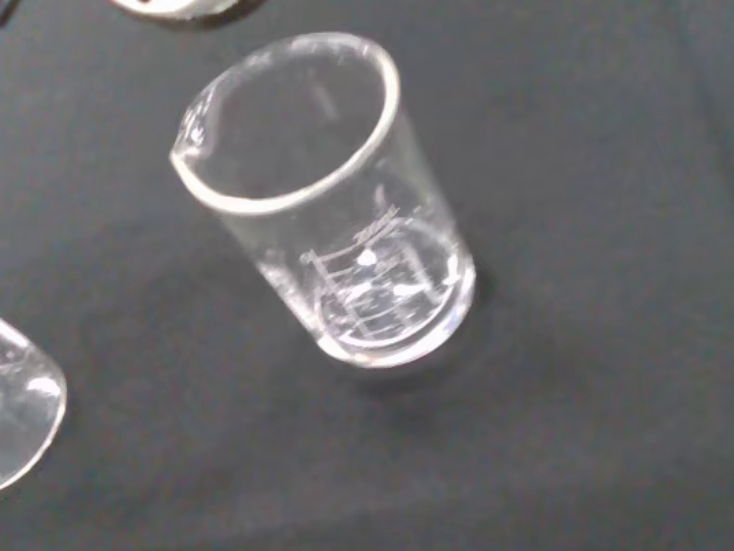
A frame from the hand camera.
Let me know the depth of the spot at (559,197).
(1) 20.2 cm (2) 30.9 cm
2
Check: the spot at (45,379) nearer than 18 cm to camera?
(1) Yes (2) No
2
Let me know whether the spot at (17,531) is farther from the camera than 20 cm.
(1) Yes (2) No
1
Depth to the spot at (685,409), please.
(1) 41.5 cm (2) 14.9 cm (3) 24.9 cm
3
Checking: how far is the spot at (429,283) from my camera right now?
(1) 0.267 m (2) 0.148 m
1
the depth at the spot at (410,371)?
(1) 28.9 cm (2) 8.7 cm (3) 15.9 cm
1
